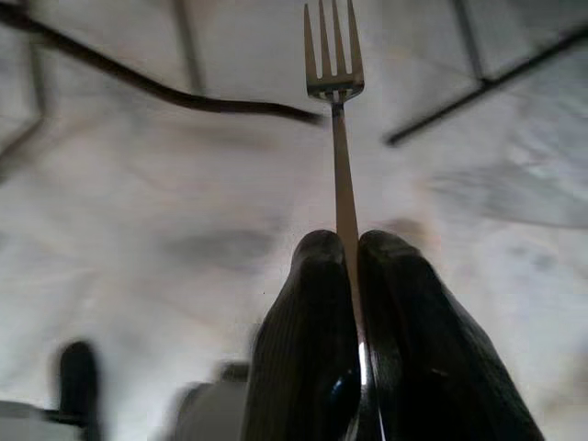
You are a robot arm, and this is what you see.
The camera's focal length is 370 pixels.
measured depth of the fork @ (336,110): 152 mm.
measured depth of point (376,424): 68 mm.
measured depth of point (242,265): 683 mm.
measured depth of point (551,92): 806 mm.
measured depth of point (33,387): 640 mm.
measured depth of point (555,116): 790 mm.
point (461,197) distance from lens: 703 mm.
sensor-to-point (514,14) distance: 840 mm.
